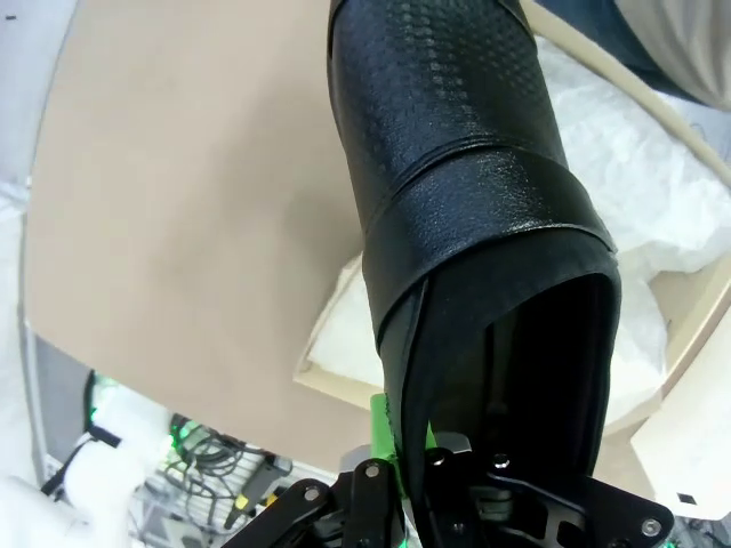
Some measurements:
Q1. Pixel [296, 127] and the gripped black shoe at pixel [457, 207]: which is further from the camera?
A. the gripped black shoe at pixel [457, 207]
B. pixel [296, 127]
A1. B. pixel [296, 127]

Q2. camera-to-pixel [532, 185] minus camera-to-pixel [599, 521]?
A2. 2.0 cm.

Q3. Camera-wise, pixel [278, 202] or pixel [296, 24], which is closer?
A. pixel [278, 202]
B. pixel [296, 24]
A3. B. pixel [296, 24]

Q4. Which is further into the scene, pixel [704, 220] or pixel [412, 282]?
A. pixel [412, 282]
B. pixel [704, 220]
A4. B. pixel [704, 220]

